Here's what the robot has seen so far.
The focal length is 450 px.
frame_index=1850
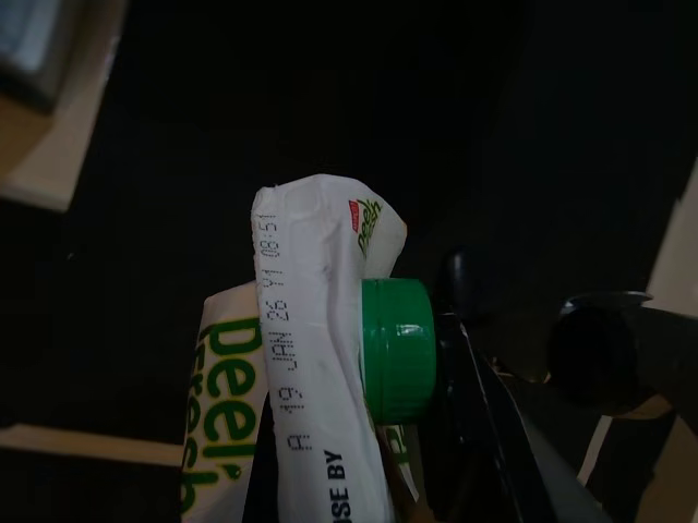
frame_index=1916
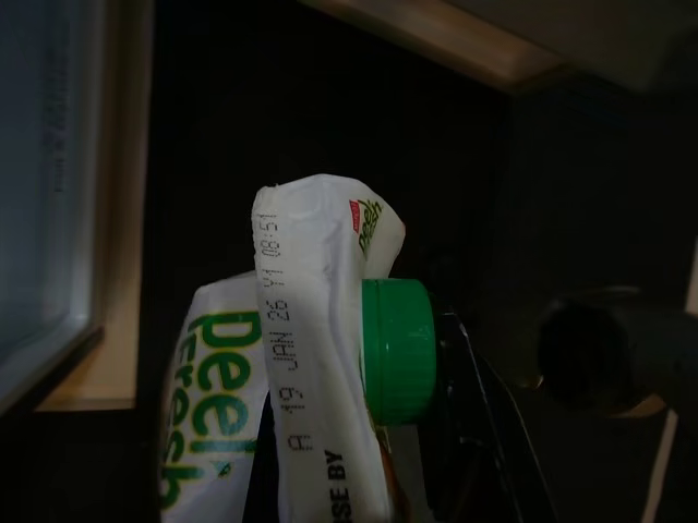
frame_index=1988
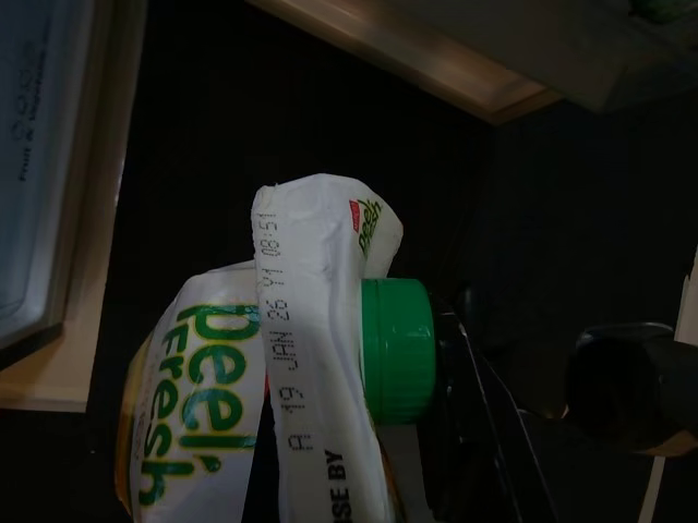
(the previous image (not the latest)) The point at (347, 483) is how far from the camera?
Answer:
2.4 inches.
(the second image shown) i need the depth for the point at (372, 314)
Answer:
3.0 inches.
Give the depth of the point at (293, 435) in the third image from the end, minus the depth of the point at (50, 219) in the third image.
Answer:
-14.4 inches.
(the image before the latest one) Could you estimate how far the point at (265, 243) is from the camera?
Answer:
3.1 inches.
